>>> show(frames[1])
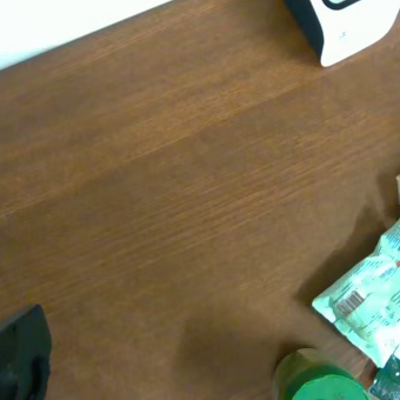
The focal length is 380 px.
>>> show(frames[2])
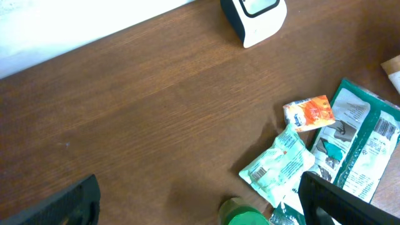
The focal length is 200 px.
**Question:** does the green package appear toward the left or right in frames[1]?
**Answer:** right

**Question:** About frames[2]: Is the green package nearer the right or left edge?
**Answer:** right

